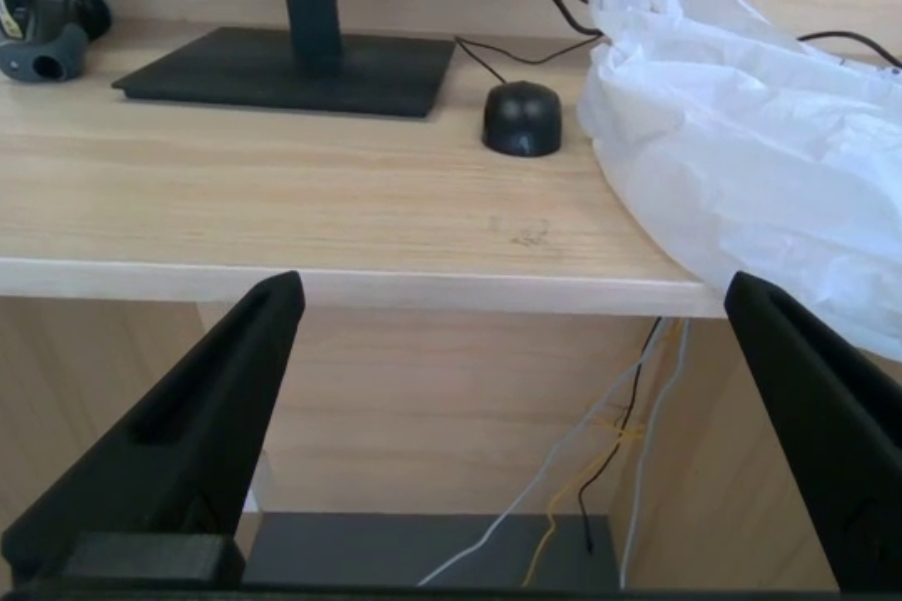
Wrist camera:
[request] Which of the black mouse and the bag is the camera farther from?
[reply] black mouse
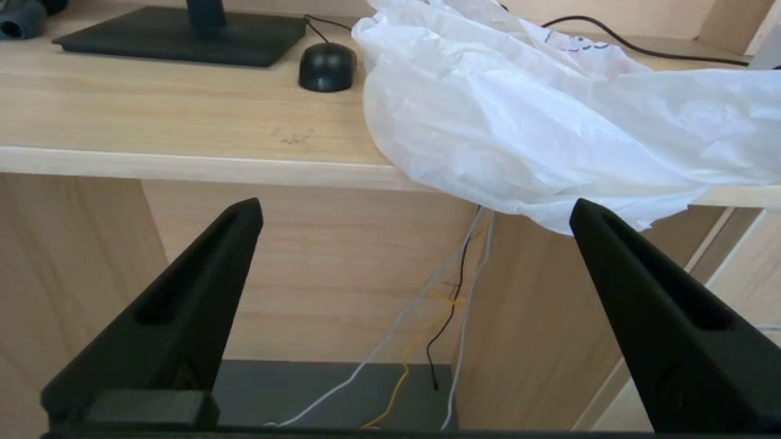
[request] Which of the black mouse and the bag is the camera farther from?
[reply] black mouse
